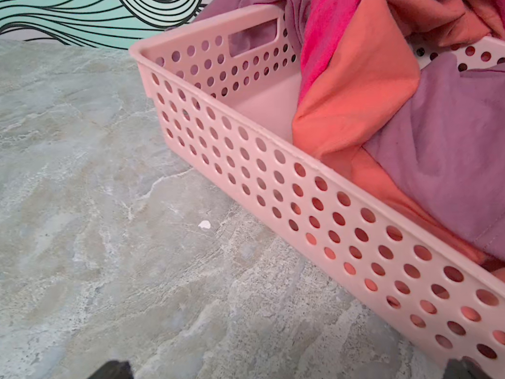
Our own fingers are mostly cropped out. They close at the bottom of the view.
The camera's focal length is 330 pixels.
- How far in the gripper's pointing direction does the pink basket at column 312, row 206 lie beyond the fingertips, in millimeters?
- The pink basket at column 312, row 206: 97 mm.
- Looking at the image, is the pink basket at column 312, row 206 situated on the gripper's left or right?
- Right, no doubt.
